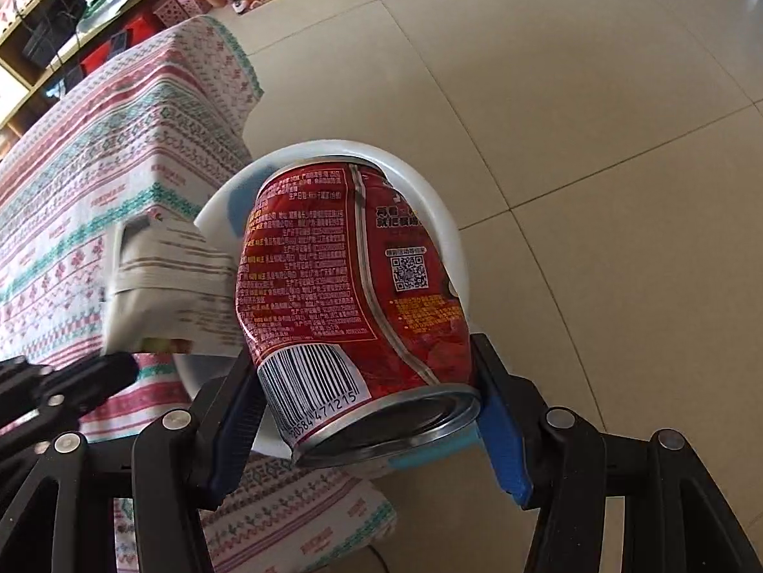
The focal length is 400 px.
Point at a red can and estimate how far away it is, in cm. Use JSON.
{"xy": [350, 315], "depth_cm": 9.0}
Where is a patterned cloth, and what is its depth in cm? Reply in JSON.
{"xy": [149, 134], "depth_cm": 29.9}
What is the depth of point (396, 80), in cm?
66.5
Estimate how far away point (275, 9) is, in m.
0.874
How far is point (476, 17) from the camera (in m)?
0.685
